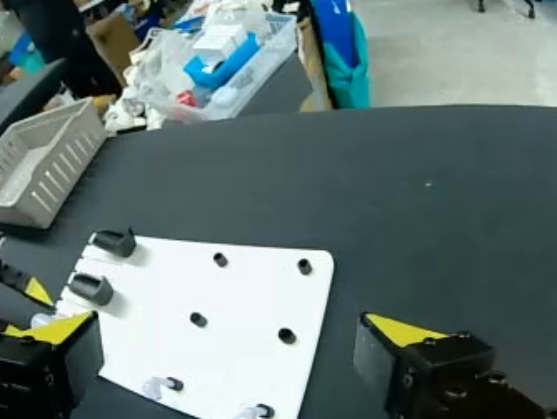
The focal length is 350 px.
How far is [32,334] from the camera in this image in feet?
0.239

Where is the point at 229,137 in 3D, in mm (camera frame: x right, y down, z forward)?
(-64, -94, 452)

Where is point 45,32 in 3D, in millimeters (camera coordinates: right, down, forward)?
(-1236, -962, 1421)

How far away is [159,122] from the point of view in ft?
2.963

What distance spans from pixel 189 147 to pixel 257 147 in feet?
0.353

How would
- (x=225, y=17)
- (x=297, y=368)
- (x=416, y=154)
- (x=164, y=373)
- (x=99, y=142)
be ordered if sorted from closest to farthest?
(x=297, y=368) < (x=164, y=373) < (x=416, y=154) < (x=99, y=142) < (x=225, y=17)

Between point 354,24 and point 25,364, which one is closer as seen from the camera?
point 25,364

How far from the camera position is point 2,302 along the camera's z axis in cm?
39.1

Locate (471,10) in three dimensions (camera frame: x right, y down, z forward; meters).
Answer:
(1.385, -1.313, 1.881)

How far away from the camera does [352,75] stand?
1256 millimetres

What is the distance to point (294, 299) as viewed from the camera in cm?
27.9

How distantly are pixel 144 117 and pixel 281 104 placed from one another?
0.431m

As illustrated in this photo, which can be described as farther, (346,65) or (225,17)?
(346,65)

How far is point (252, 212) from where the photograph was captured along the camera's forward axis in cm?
36.0

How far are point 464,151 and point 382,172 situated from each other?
0.093 m

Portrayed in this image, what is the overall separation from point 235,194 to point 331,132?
0.429ft

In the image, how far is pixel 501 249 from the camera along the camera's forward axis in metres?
0.253

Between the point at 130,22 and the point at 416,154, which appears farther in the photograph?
the point at 130,22

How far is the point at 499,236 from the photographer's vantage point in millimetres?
260

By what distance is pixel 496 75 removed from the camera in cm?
145.7

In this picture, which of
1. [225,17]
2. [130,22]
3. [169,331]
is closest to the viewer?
[169,331]

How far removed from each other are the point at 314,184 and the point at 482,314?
0.207m

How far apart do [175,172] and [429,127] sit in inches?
12.42
